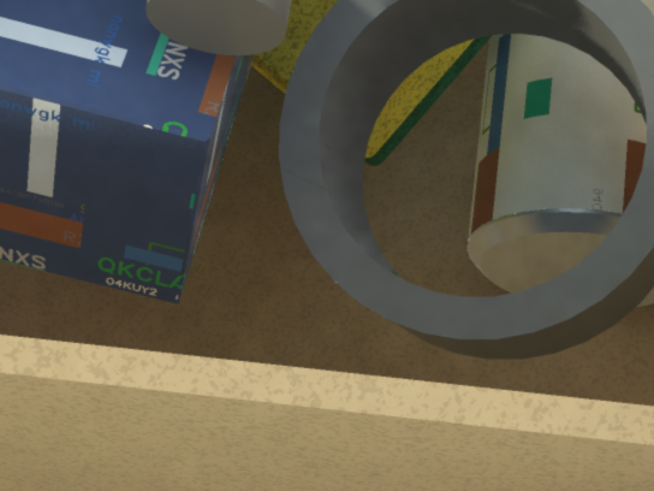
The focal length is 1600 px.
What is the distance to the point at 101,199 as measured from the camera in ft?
1.172

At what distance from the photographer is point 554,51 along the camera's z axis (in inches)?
17.24

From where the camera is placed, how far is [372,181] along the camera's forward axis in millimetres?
494

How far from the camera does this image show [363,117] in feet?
1.344

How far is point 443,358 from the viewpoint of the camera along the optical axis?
0.472 m

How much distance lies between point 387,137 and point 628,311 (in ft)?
0.296

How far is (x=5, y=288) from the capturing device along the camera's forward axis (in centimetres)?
48.7

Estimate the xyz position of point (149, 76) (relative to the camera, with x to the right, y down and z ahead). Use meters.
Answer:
(-0.038, -0.036, 0.346)

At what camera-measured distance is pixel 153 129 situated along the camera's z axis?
1.109ft

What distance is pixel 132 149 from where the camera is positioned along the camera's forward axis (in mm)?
344

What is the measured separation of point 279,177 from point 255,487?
208 millimetres

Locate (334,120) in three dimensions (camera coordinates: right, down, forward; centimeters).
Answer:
(0.2, -3.0, 38.7)

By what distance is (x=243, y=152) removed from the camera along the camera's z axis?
0.500 m

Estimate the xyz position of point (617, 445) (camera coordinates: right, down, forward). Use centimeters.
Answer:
(4.4, 3.0, 24.1)
